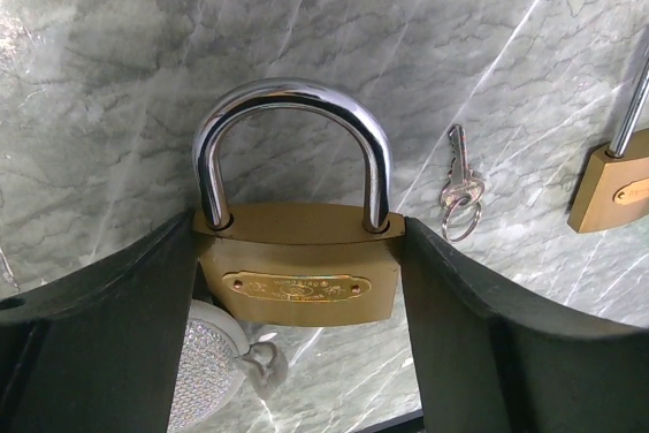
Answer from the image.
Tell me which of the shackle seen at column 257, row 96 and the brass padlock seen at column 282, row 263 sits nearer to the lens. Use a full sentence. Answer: Weighing the shackle seen at column 257, row 96 against the brass padlock seen at column 282, row 263 for camera distance, the nearer is the shackle.
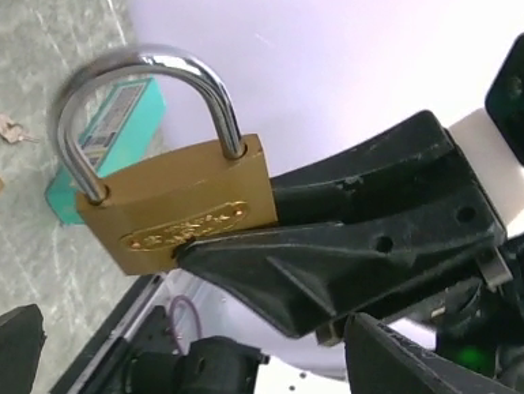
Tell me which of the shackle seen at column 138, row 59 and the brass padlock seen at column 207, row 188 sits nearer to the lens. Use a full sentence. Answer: Weighing the shackle seen at column 138, row 59 against the brass padlock seen at column 207, row 188 for camera distance, the nearer is the shackle.
